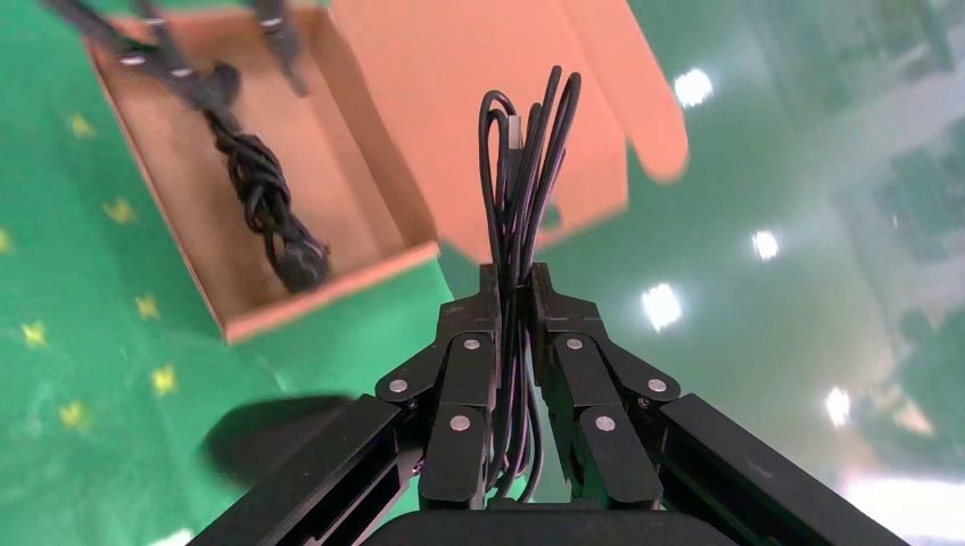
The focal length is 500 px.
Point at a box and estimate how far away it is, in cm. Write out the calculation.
Pixel: (373, 145)
Edge pixels: (153, 193), (642, 38)
Apparent size = sqrt((642 - 153)^2 + (193 - 38)^2) = 513 px
Actual size: about 41.0 cm
Distance from the camera = focal length * actual size / apparent size = 500 * 41.0 / 513 = 40.0 cm
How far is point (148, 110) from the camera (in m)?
0.388
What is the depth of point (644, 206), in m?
0.811
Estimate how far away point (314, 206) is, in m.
0.424
